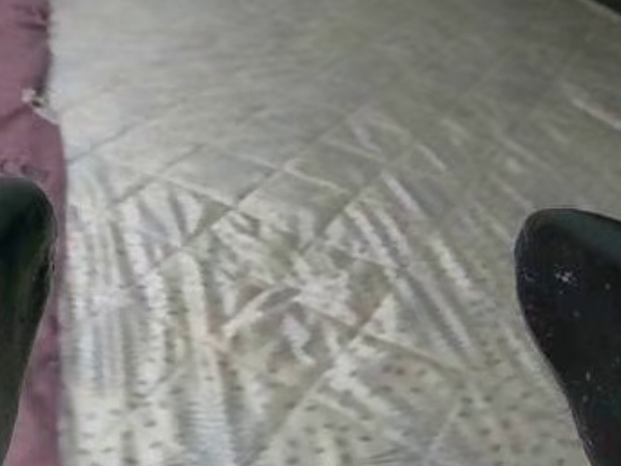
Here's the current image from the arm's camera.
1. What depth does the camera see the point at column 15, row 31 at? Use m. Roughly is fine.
1.00 m
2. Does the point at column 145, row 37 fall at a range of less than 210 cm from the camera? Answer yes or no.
Yes
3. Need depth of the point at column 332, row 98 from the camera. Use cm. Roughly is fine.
103 cm
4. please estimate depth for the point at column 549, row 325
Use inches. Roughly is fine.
4 in
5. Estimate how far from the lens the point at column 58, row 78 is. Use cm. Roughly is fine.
97 cm
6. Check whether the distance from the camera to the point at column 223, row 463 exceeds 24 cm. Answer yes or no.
Yes
